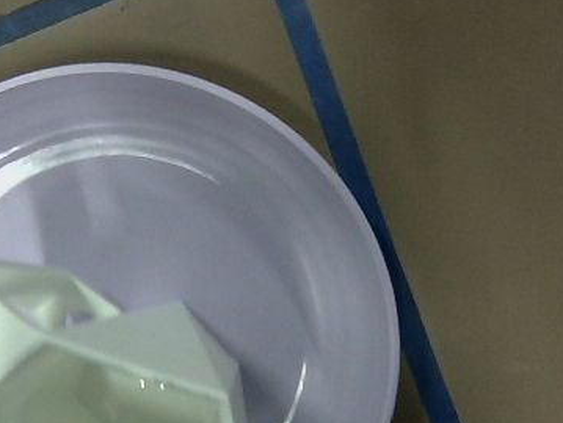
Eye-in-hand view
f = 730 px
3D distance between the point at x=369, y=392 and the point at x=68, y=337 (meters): 0.11
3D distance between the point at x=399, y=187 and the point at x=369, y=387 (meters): 0.07
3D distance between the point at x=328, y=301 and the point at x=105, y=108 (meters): 0.10
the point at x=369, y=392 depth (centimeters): 25
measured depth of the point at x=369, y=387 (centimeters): 25
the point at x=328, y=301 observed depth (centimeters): 26
